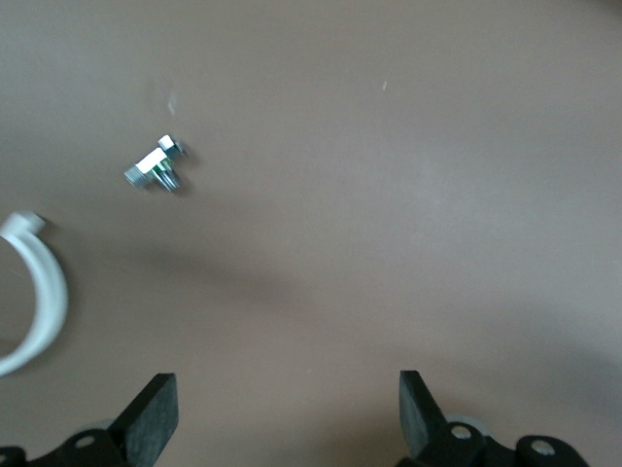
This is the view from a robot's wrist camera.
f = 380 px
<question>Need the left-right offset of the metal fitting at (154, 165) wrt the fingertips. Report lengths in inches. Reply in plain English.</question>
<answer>The lateral move that lines the hand up with the metal fitting at (154, 165) is 5.6 in left.</answer>
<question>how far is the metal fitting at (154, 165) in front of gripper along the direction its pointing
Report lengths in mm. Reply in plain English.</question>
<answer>Along the tool axis, the metal fitting at (154, 165) sits beyond the tool tip by 200 mm.</answer>
